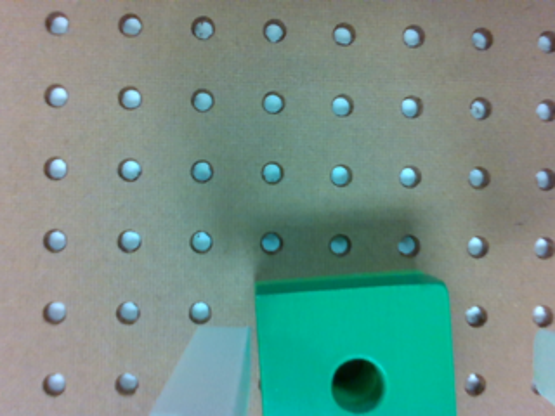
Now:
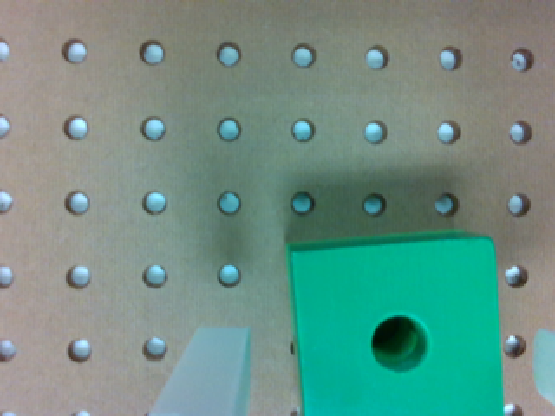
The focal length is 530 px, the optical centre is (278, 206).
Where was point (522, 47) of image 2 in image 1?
[481, 97]
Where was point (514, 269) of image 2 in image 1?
[474, 309]
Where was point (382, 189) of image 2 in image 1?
[347, 230]
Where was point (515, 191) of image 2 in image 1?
[474, 234]
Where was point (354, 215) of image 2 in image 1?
[321, 255]
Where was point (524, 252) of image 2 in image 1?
[484, 292]
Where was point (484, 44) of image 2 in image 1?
[444, 94]
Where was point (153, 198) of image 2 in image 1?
[128, 236]
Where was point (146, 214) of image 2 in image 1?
[121, 251]
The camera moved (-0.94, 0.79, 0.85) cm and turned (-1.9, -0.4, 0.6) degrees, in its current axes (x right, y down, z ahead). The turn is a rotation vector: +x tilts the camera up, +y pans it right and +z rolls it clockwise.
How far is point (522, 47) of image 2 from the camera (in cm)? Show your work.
Match in image 1: (481, 97)
Lens distortion: small
Without the rotation = (481, 97) rotated by (1.9, 0.4, -0.6) degrees = (486, 76)
Parallax in x = 486 - 522 = -36 px
Pixels from centre = 486 - 278 = 208 px
Depth = (focal length · move right - pixels from centre · move ahead) / parallax = (530 · (-0.94) - 208 · 0.85) / (-36) = (-498.2 - 176.8) / (-36) = -675 / (-36) = 18.8 cm
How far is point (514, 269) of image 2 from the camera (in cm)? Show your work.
Match in image 1: (474, 309)
Lens distortion: small
Without the rotation = (474, 309) rotated by (1.9, 0.4, -0.6) degrees = (478, 289)
Parallax in x = 478 - 514 = -36 px
Pixels from centre = 478 - 278 = 200 px
Depth = (focal length · move right - pixels from centre · move ahead) / parallax = (530 · (-0.94) - 200 · 0.85) / (-36) = (-498.2 - 170) / (-36) = -668.2 / (-36) = 18.6 cm
